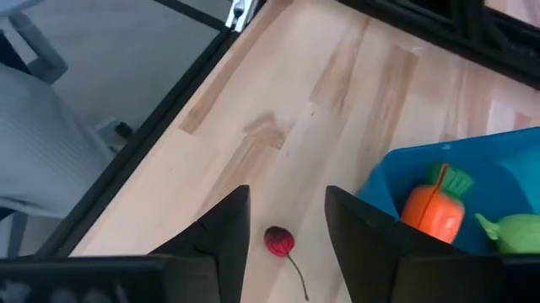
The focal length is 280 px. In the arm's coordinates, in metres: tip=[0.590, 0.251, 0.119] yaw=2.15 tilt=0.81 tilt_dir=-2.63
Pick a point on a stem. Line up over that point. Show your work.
Stem: pixel (294, 263)
Spot straight below the gripper: (271, 235)
Error right in the picture ≈ 0.018 m
Error up in the picture ≈ -0.018 m
Picture right, in the arm's axes = (cos(yaw), sin(yaw)) = (cos(2.15), sin(2.15)) = (-0.547, 0.837)
Picture up, in the arm's axes = (-sin(yaw), cos(yaw)) = (-0.837, -0.547)
Move = error right * picture right + error up * picture up = 0.018 * (-0.547, 0.837) + (-0.018) * (-0.837, -0.547) = (0.005, 0.025) m
Target = tip + move = (0.590, 0.251) + (0.005, 0.025) = (0.595, 0.276) m
Length of the move = sqrt(0.005^2 + 0.025^2) = 0.025 m
Lined up already (within 0.02 m)? 0.025 >= 0.02, so no
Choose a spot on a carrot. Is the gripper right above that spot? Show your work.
Carrot: pixel (433, 206)
Spot straight below the gripper: (271, 235)
Error right in the picture ≈ 0.113 m
Error up in the picture ≈ 0.018 m
Picture right, in the arm's axes = (cos(yaw), sin(yaw)) = (cos(2.15), sin(2.15)) = (-0.547, 0.837)
Picture up, in the arm's axes = (-sin(yaw), cos(yaw)) = (-0.837, -0.547)
Move = error right * picture right + error up * picture up = 0.113 * (-0.547, 0.837) + 0.018 * (-0.837, -0.547) = (-0.077, 0.085) m
Target = tip + move = (0.590, 0.251) + (-0.077, 0.085) = (0.513, 0.336) m
Length of the move = sqrt((-0.077)^2 + 0.085^2) = 0.115 m
Lined up (within 0.02 m)? 0.115 >= 0.02, so no
